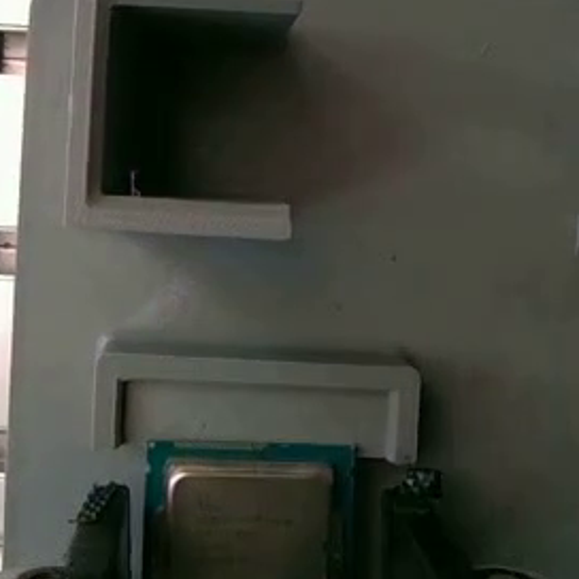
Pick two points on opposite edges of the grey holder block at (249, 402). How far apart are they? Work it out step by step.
Real size ≈ 5.8 cm
Edges: (94, 392), (419, 413)
Size in the image = √((419 - 94)² + (413 - 392)²) = 326 px
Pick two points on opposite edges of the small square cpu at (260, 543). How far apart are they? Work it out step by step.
Real size ≈ 3.7 cm
Edges: (146, 541), (350, 545)
Size in the image = √((350 - 146)² + (545 - 541)²) = 204 px
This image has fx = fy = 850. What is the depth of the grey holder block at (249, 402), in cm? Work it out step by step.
Depth = focal length × real size / size in the image = 850 × 5.8 / 326 = 15.1 cm
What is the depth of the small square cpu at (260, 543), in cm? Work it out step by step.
Depth = focal length × real size / size in the image = 850 × 3.7 / 204 = 15.4 cm
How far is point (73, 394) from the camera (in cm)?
16.2
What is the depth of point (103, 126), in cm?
12.5
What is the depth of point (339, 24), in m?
0.162
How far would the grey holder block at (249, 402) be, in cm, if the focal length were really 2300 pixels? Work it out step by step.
Depth = focal length × real size / size in the image = 2300 × 5.8 / 326 = 40.9 cm
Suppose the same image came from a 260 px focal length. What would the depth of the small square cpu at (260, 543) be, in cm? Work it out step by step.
Depth = focal length × real size / size in the image = 260 × 3.7 / 204 = 4.7 cm
